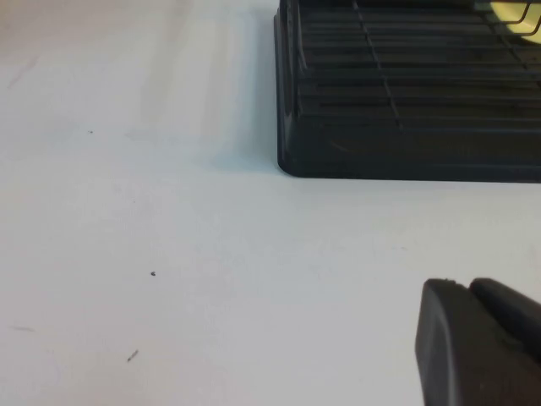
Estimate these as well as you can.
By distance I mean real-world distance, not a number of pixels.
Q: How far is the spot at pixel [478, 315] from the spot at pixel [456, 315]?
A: Around 4 mm.
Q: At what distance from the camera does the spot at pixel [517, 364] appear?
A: Around 78 mm.
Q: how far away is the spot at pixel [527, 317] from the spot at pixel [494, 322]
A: Around 7 mm.
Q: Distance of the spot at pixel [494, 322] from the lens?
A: Around 92 mm.
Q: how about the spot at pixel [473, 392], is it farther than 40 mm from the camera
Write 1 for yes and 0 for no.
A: 1
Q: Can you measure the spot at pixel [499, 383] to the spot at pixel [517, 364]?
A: Around 8 mm.
